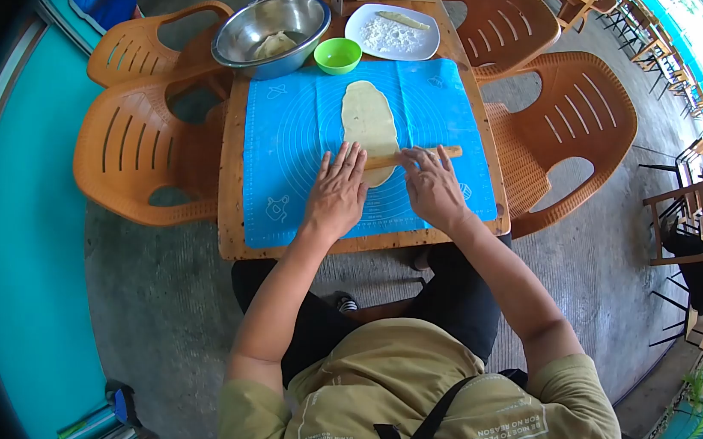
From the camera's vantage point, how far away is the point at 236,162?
493 mm

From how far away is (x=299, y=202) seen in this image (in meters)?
0.48

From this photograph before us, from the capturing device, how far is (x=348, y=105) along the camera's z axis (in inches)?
20.12

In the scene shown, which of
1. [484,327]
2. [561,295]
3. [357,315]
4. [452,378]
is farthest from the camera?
[561,295]

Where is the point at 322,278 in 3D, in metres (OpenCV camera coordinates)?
(-0.120, 0.238, 1.049)

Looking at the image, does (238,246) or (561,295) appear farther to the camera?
(561,295)

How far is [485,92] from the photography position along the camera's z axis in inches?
45.72

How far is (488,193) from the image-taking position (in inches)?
18.96

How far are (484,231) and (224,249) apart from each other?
18.38 inches

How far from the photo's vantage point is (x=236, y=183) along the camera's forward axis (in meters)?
0.49

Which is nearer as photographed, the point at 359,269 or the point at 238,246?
the point at 238,246

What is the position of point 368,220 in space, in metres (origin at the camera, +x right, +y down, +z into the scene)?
(0.031, 0.001, 0.474)

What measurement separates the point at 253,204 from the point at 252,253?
3.64 inches

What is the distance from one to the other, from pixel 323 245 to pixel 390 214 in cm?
14.8

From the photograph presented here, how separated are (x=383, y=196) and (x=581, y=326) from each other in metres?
1.49

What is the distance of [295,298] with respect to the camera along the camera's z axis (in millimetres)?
377

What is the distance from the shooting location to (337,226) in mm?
402

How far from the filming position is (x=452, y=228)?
37.7 centimetres

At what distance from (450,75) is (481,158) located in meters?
0.22

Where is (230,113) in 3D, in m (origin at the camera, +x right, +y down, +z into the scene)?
(-0.275, -0.238, 0.513)

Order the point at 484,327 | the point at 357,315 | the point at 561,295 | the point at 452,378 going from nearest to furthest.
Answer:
the point at 452,378, the point at 484,327, the point at 357,315, the point at 561,295

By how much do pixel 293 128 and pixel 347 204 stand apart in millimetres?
217

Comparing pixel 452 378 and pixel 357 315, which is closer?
pixel 452 378
